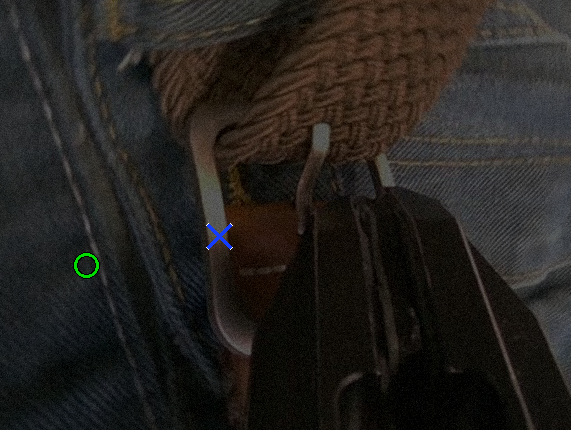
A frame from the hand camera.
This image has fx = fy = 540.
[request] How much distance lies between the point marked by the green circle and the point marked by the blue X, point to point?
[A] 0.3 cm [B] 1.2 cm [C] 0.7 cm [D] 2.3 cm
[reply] D
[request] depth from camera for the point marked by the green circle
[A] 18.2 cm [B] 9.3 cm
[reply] B
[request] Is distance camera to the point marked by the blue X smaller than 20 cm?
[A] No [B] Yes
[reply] B
